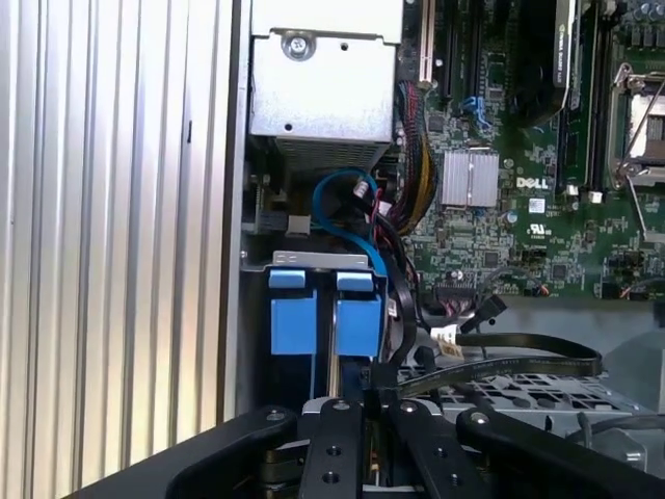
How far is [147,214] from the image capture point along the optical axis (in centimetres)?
34.0

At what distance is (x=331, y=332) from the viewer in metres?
0.196

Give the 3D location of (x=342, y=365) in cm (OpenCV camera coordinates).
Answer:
(0.5, 5.4, 19.9)

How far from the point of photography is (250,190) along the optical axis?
0.659ft

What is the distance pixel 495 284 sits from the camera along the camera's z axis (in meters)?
0.332

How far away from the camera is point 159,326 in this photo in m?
0.343

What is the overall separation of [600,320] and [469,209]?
0.154 m

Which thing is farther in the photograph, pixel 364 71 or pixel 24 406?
pixel 24 406

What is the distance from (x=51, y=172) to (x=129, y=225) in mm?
76

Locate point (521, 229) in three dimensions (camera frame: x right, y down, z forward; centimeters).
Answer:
(15.2, -2.0, 33.1)

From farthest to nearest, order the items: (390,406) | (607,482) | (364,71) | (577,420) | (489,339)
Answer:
(489,339) > (577,420) > (364,71) > (390,406) > (607,482)

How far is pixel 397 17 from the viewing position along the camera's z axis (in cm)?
17.8

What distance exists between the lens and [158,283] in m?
0.342

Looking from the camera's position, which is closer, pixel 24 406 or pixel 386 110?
pixel 386 110

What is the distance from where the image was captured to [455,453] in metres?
0.090

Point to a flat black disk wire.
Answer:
(499,366)

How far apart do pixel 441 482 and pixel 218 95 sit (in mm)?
337
